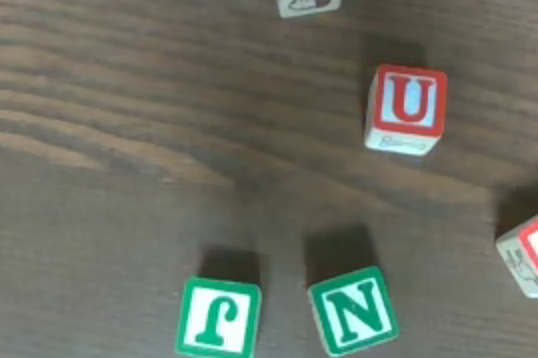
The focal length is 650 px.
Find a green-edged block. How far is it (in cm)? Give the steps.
Location: (357, 321)
Opposite edges: (316, 323), (391, 300)
Size in the image = √((391 − 316)² + (323 − 300)²) = 78 px
Physical size ≈ 3.1 cm
Distance from the camera = focal length × physical size / size in the image = 650 × 3.1 / 78 = 25.8 cm
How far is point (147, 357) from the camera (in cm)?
28.1
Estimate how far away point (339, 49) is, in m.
0.317
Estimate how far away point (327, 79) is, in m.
0.313
